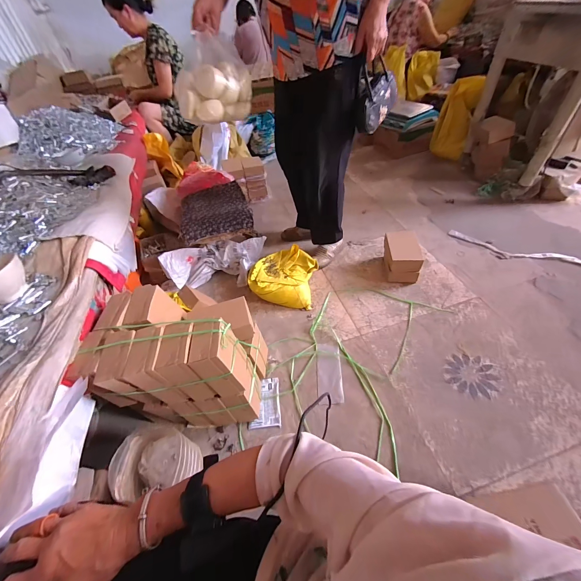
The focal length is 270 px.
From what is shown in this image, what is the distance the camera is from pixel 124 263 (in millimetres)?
931

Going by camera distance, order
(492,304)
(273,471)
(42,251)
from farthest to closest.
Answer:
(492,304)
(42,251)
(273,471)

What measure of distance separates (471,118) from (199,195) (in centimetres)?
173.0

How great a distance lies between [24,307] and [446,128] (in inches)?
93.66

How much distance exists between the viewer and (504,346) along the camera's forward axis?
947 mm

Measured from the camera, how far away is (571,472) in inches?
28.06

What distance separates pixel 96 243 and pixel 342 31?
939 mm

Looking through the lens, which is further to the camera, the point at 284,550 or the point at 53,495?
the point at 53,495

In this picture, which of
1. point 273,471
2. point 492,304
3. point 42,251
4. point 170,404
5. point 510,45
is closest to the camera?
point 273,471

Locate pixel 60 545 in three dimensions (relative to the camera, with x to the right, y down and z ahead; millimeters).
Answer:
(-266, 295, 316)

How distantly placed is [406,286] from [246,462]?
1.011 metres

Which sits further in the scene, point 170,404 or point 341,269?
point 341,269

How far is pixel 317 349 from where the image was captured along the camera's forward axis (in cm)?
98.7

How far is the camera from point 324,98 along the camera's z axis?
2.765 feet

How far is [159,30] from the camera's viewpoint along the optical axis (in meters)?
1.770

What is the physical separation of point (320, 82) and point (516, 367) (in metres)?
1.091

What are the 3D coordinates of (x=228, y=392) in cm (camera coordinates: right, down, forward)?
(-15.7, 25.9, 69.5)

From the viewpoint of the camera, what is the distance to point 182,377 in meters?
0.620

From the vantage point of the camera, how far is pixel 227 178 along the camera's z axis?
1.404m

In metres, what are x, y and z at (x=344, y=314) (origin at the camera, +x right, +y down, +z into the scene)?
(0.215, 0.096, 1.087)

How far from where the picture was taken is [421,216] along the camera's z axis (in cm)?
146.4

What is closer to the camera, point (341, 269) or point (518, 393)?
point (518, 393)

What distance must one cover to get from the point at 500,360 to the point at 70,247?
1.397 m
